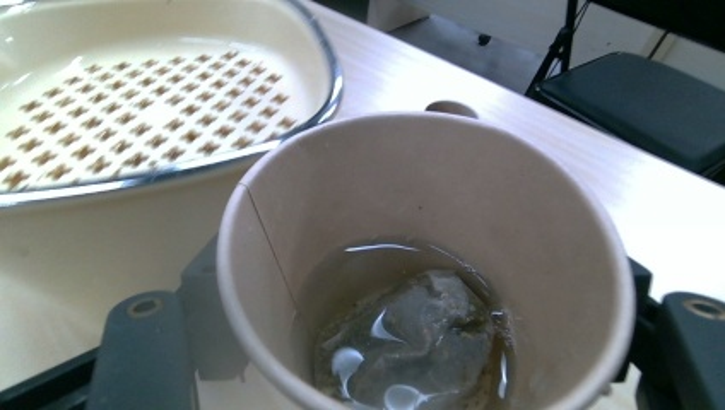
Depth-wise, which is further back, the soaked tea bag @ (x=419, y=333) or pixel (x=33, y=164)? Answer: pixel (x=33, y=164)
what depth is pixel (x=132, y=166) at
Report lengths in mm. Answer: 133
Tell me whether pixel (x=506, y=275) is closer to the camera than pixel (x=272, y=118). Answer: yes
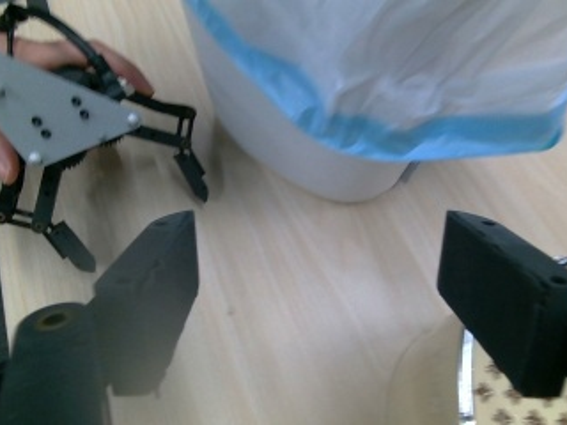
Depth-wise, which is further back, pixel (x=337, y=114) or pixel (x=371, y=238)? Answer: pixel (x=371, y=238)
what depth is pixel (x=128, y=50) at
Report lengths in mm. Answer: 383
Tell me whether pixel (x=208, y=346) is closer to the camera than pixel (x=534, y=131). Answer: no
